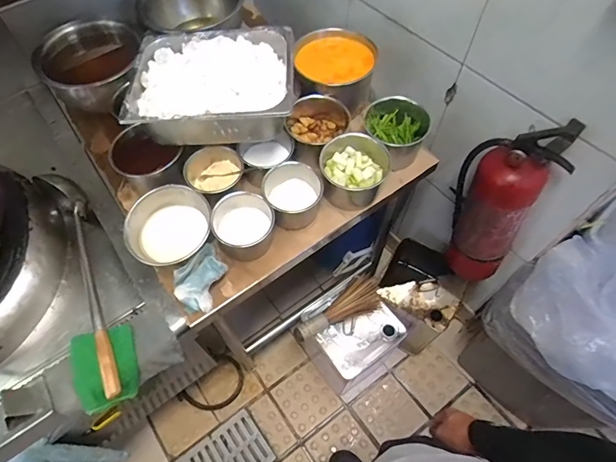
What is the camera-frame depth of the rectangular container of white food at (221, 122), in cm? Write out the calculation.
Edges: (121, 109), (297, 97)
True span across the line of sight ≈ 35.8 cm
Span in pixels = √((297 − 121)² + (109 − 97)²) = 176 px
Focal length ≈ 390 px
Depth = focal length × true span ÷ span in pixels = 390 × 35.8 ÷ 176 = 79.3 cm
